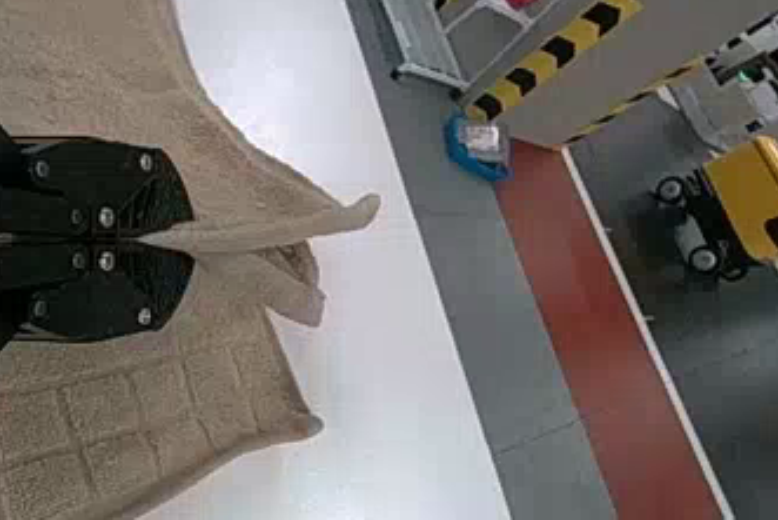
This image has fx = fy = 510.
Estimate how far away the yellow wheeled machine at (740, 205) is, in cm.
328.6
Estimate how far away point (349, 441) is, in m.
0.328
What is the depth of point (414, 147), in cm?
201.8
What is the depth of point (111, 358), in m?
0.250
